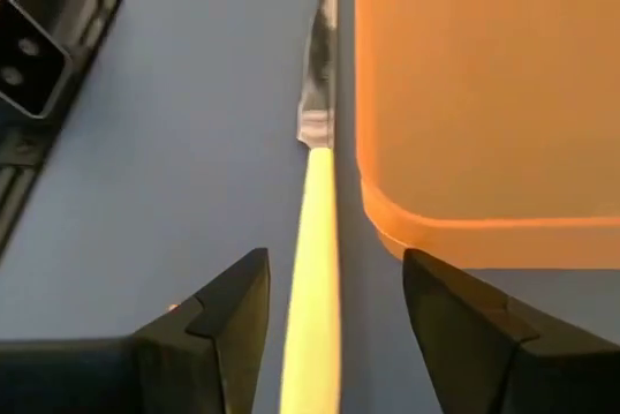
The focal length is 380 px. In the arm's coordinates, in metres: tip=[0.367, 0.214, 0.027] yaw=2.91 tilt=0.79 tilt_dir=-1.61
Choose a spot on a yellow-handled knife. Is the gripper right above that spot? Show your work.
Yellow-handled knife: at (316, 265)
Going straight down, the gripper lands at: (345, 291)
Error right in the image ≈ -0.009 m
Error up in the image ≈ 0.009 m
Image right, in the arm's axes = (cos(yaw), sin(yaw)) = (cos(2.91), sin(2.91)) = (-0.973, 0.230)
Image up, in the arm's axes = (-sin(yaw), cos(yaw)) = (-0.230, -0.973)
Move = error right × image right + error up × image up = -0.009 × (-0.973, 0.230) + 0.009 × (-0.230, -0.973) = (0.007, -0.011) m
Goal = tip + move = (0.367, 0.214) + (0.007, -0.011) = (0.374, 0.203) m
Length of the move = √(0.007² + (-0.011)²) = 0.013 m
Lined up (within 0.02 m)? 0.013 < 0.02, so yes
